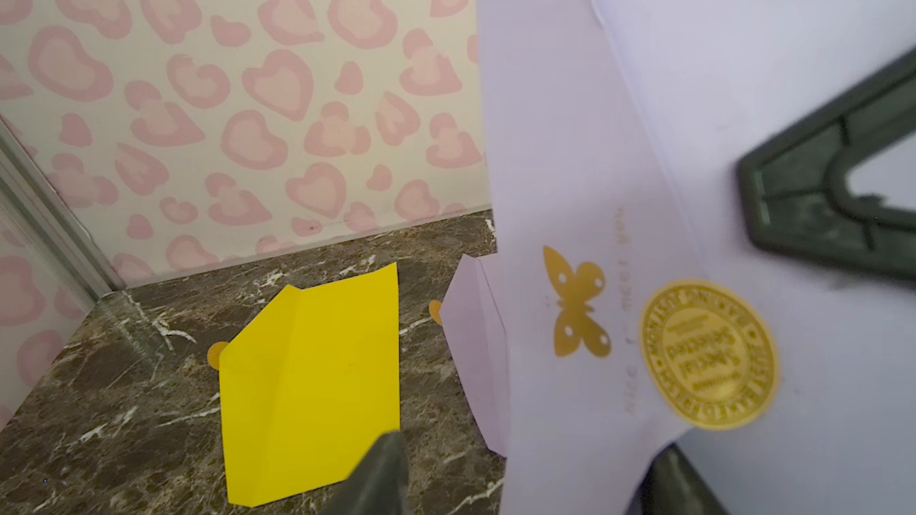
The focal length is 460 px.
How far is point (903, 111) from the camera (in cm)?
6.8
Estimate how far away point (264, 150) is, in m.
0.547
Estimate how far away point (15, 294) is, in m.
0.491
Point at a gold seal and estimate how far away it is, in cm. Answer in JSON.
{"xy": [706, 355], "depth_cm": 8.0}
